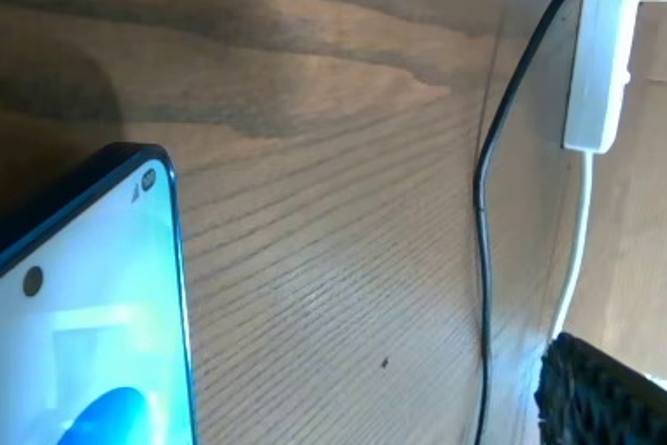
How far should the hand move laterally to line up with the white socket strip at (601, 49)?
That's 192 mm right.
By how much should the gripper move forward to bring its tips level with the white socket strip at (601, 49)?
It's 284 mm.
